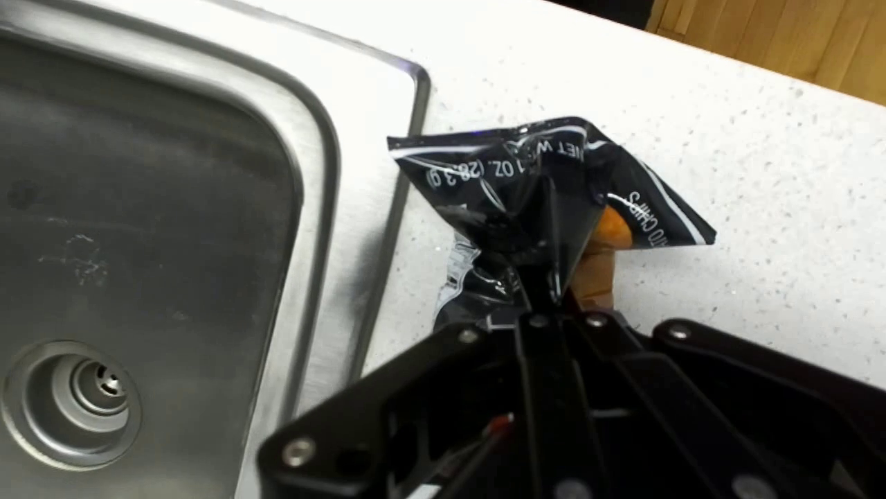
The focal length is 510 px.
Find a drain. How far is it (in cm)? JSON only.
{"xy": [72, 409], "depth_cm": 44.6}
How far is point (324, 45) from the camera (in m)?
0.231
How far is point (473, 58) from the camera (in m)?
0.235
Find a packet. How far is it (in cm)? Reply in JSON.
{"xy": [534, 186], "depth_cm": 14.7}
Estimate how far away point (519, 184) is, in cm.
14.8
